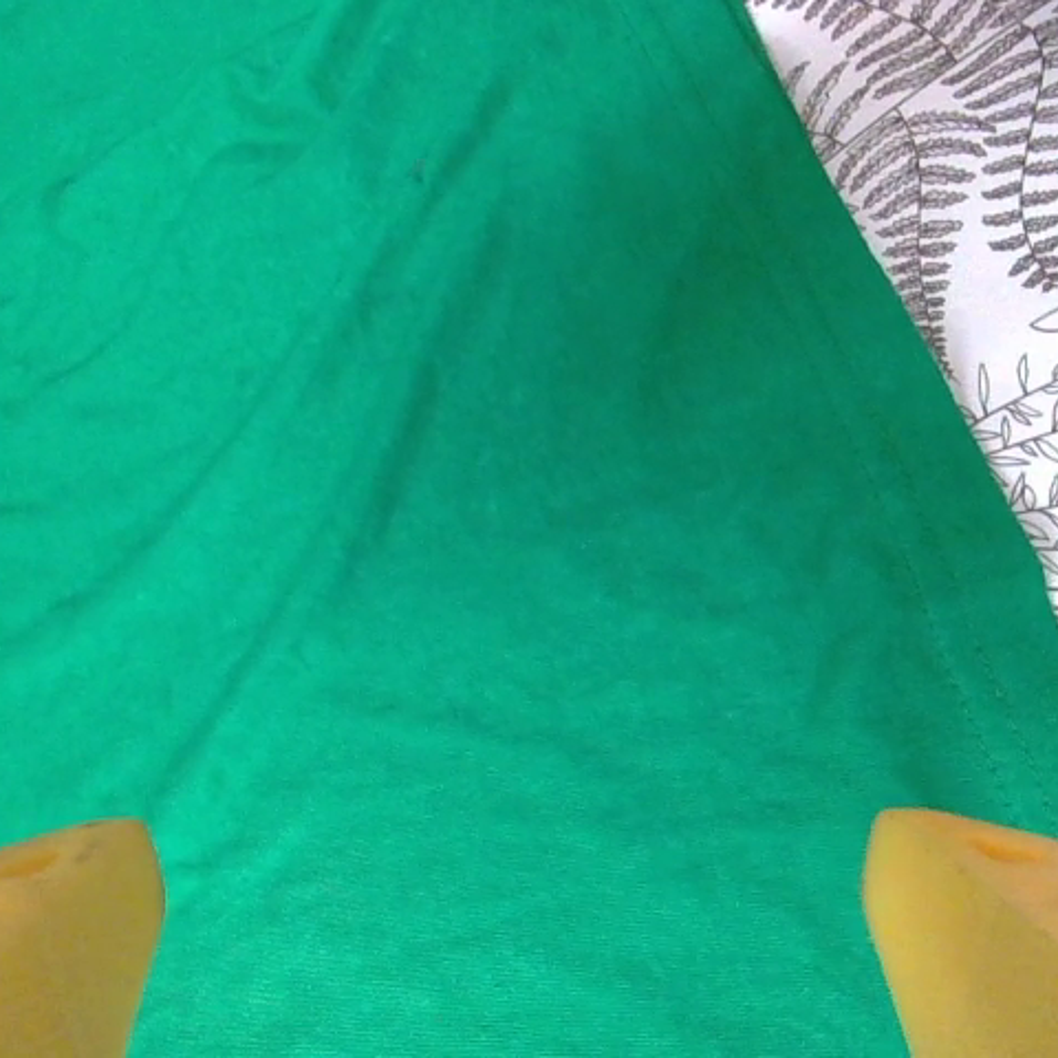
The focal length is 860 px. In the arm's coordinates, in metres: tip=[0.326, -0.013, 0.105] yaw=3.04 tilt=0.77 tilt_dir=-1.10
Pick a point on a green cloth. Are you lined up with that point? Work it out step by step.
Green cloth: pixel (452, 486)
Where the gripper would land if it went straight down: (719, 778)
Offset right in the picture ≈ -0.060 m
Offset up in the picture ≈ 0.067 m
Picture right, in the arm's axes = (cos(yaw), sin(yaw)) = (cos(3.04), sin(3.04)) = (-0.995, 0.101)
Picture up, in the arm's axes = (-sin(yaw), cos(yaw)) = (-0.101, -0.995)
Move = offset right × picture right + offset up × picture up = -0.060 × (-0.995, 0.101) + 0.067 × (-0.101, -0.995) = (0.053, -0.073) m
Target = tip + move = (0.326, -0.013) + (0.053, -0.073) = (0.379, -0.086) m
Length of the move = √(0.053² + (-0.073)²) = 0.090 m
Lined up (within 0.02 m)? 0.090 ≥ 0.02, so no
